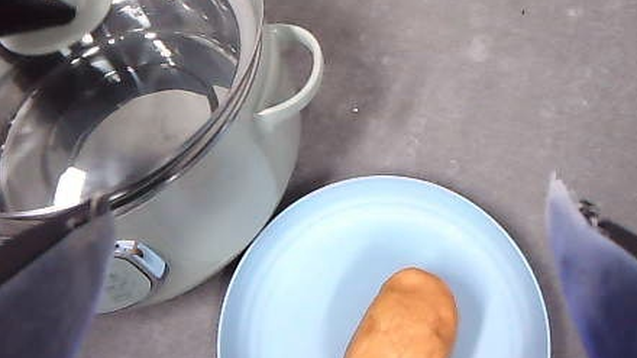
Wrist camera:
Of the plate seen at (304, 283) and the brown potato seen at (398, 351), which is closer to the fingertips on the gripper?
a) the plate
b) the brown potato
b
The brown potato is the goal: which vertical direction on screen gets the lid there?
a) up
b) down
b
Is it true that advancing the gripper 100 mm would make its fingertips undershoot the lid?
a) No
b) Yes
b
